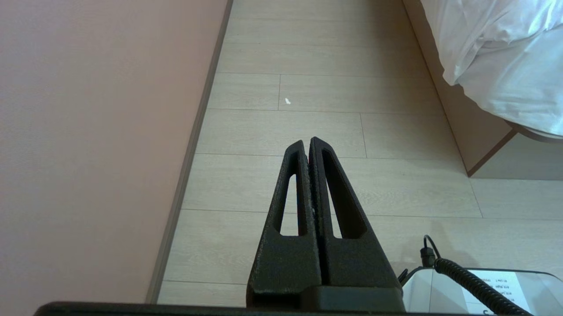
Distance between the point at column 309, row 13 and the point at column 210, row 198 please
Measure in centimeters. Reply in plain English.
Straight-line distance, the point at column 309, row 13 to the point at column 210, row 198: 103.3cm.
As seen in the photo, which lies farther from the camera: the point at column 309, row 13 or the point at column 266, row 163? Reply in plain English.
Of the point at column 309, row 13 and the point at column 266, row 163, the more distant from the viewpoint is the point at column 309, row 13.
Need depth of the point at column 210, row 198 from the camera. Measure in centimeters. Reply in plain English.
The point at column 210, row 198 has a depth from the camera of 84.4cm.
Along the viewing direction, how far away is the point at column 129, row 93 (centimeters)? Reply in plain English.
The depth of the point at column 129, row 93 is 57.0cm.
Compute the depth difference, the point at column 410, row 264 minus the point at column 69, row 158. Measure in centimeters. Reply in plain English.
Subtracting the depth of the point at column 69, row 158 from that of the point at column 410, row 264 gives 32.2cm.
